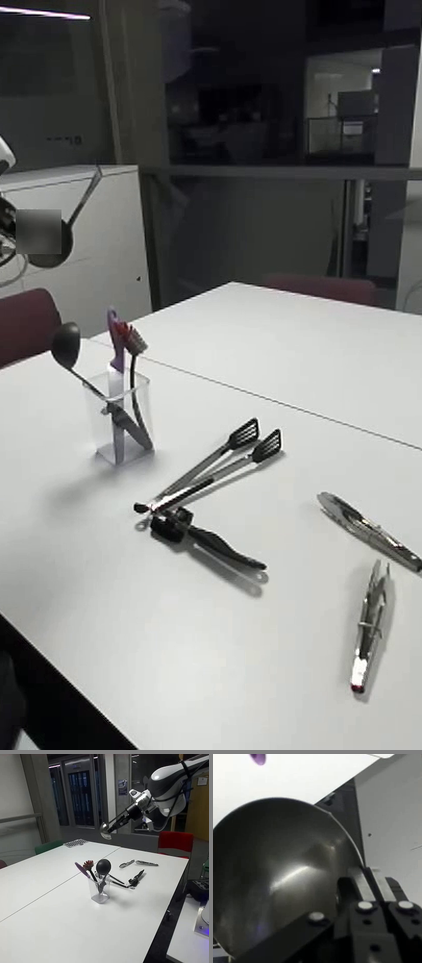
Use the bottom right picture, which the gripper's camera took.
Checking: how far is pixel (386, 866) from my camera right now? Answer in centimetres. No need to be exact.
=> 213 centimetres
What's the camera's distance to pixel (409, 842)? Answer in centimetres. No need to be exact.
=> 199 centimetres
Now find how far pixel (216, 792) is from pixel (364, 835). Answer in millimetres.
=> 1412 millimetres
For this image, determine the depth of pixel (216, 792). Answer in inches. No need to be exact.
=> 42 inches
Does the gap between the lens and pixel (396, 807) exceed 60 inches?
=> Yep
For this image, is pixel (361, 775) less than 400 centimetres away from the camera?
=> Yep
